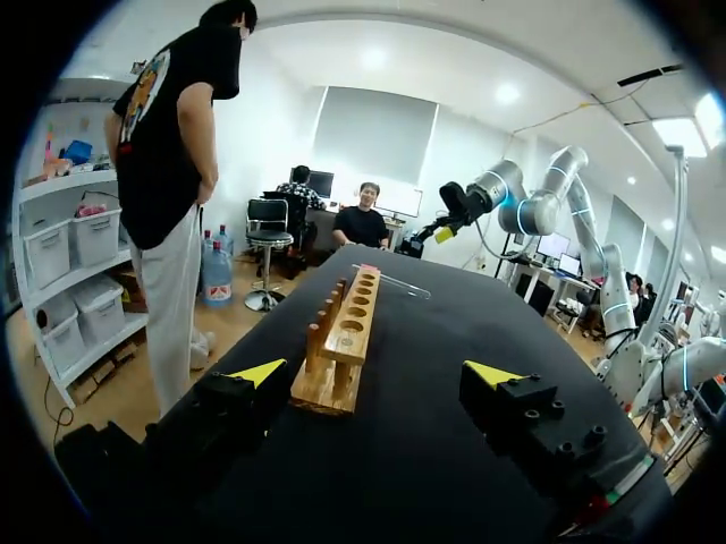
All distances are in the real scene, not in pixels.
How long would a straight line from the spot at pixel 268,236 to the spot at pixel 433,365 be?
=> They're about 156.8 centimetres apart.
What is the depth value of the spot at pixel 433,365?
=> The spot at pixel 433,365 sits about 32.4 centimetres away.
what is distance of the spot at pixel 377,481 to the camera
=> Close to 14.4 centimetres.
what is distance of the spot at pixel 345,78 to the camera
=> That's 212.7 centimetres.
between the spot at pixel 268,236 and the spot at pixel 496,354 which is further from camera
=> The spot at pixel 268,236 is farther.
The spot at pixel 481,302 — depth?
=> 64.5 centimetres from the camera.
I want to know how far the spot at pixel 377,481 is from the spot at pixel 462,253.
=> The distance is about 319.6 centimetres.
